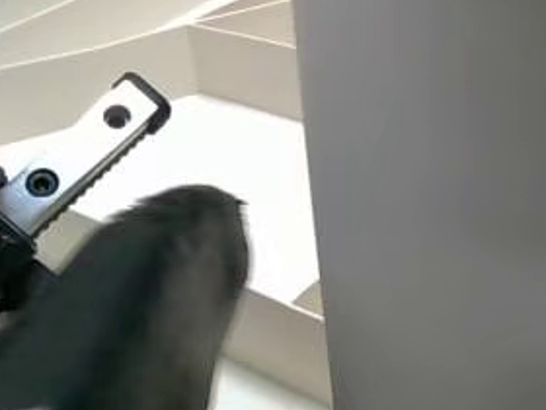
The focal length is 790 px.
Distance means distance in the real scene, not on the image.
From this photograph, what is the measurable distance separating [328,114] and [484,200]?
0.058 feet

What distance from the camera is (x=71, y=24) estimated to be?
1.205 ft

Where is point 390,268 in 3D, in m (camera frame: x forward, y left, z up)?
(0.075, -0.011, -0.006)

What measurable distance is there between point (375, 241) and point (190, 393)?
24mm

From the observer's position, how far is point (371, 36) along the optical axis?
0.210 ft

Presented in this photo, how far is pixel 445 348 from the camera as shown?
0.075m

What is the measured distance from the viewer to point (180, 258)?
3.27 inches

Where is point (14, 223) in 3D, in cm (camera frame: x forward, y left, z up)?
(15.2, 4.5, -0.3)

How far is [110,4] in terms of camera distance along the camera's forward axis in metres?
0.379

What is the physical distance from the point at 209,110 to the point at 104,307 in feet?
0.862

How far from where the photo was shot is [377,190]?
7.2cm

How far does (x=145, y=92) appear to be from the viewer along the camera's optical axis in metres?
0.172

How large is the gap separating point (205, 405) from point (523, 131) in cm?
4.6

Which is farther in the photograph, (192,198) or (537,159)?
(192,198)

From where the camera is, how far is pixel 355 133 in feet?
0.232

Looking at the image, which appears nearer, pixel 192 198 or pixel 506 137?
pixel 506 137

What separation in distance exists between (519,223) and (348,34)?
0.072 feet

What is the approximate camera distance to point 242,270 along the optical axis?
99 mm

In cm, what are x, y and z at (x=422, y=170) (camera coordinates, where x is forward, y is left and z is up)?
(6.6, -1.3, 0.3)
